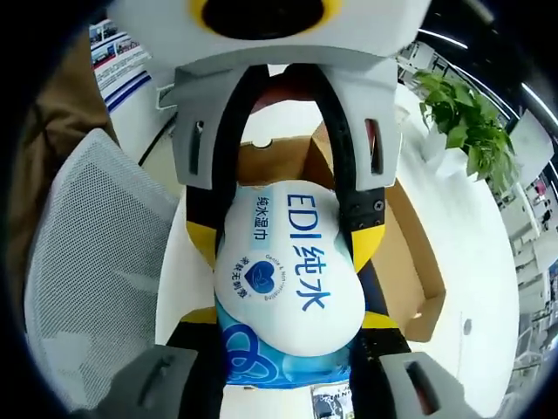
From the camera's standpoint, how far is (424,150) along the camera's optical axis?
0.425 m

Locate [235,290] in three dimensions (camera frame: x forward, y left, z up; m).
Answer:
(0.077, 0.024, -0.029)

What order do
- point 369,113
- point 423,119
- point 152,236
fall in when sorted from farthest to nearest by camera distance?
point 423,119, point 152,236, point 369,113

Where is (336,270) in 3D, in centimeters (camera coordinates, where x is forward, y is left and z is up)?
(8.5, -2.3, -2.2)

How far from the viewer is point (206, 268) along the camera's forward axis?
0.797ft

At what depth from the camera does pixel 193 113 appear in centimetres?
6.1

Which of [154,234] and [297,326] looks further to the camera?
[154,234]

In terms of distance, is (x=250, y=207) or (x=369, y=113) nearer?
(x=369, y=113)

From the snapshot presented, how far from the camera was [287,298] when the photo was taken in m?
0.074

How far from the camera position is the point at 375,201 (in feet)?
0.268

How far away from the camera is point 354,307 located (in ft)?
0.246

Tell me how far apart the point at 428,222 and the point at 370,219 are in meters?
0.354

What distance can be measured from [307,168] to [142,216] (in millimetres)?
291

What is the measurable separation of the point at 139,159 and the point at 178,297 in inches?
73.08

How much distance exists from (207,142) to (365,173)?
69 mm

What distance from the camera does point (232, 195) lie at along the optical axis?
0.103 m

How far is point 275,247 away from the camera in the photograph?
8.8cm

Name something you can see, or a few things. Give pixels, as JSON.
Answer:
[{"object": "green plant", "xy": [466, 118]}]
